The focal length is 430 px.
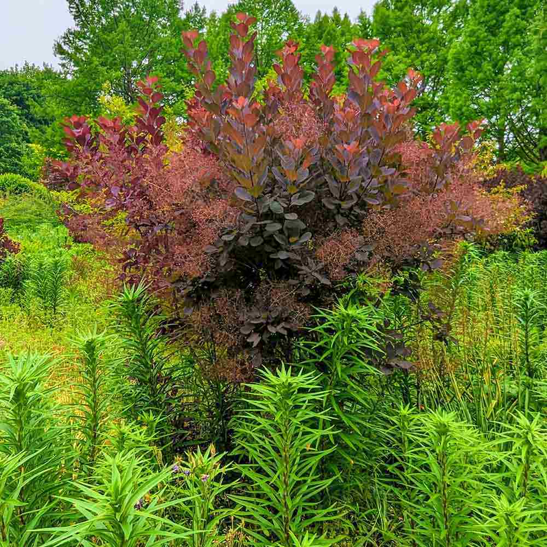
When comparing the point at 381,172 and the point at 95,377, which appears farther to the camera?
the point at 381,172

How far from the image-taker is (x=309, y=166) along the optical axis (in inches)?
93.0

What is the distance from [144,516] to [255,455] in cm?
72

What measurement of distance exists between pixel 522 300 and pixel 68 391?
3.48 metres

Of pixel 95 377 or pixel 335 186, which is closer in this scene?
pixel 95 377

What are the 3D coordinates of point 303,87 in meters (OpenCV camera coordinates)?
(0.24, -1.50, 3.46)

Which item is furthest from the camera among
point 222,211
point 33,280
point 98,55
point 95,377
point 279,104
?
point 98,55

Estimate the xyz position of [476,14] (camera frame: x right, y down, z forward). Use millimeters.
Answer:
(7249, -9239, 15289)

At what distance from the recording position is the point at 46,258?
23.0 ft

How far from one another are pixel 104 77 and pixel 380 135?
20204 mm

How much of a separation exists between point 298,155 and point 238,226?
47cm

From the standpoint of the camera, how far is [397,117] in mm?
2379

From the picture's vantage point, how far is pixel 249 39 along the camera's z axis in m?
2.61

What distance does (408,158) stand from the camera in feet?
8.54

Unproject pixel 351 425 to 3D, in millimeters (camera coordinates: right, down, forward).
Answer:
(312, 608, 1718)

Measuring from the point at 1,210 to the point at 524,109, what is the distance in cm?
2066

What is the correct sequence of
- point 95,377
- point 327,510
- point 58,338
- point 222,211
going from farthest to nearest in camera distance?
point 58,338 → point 222,211 → point 95,377 → point 327,510

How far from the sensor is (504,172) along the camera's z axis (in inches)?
447

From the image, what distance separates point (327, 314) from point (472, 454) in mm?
957

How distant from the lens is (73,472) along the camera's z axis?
146 centimetres

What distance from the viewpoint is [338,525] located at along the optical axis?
5.98ft

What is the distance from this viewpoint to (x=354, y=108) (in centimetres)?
253

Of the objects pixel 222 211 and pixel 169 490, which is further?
pixel 222 211
